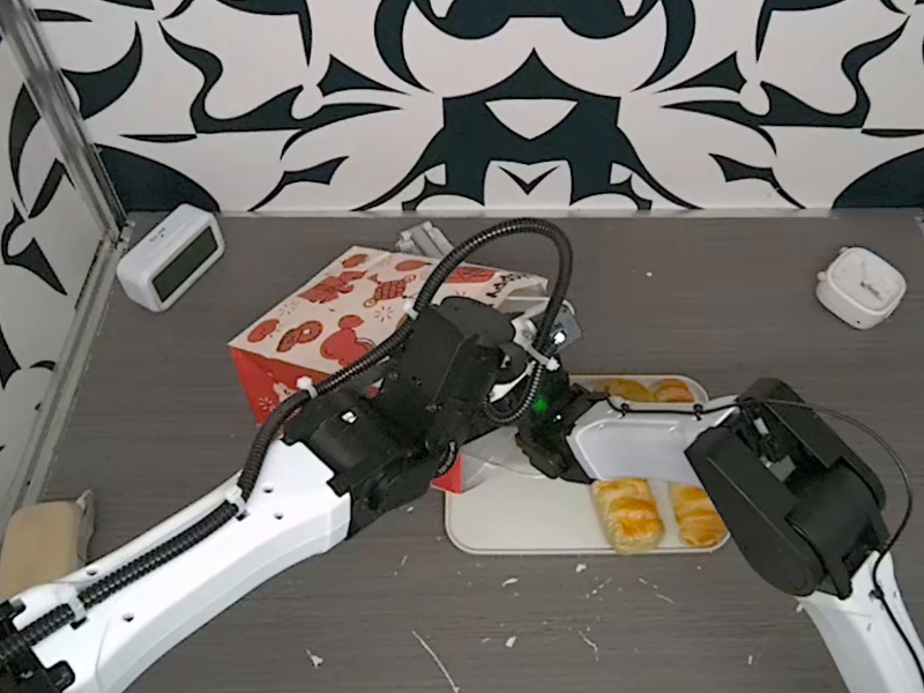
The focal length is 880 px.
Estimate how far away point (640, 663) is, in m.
0.851
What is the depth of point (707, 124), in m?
1.174
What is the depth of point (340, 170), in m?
1.216
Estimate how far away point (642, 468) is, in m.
0.716
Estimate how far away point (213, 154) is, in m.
1.195
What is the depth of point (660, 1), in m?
1.036
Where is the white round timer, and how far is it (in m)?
(861, 287), 1.110 m
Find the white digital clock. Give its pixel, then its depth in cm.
(172, 253), 108.9 cm
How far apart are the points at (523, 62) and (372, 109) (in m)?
0.207
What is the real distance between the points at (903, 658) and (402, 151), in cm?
83.8
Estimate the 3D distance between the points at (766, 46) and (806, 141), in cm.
16.7
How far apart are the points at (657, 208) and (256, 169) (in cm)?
57.3
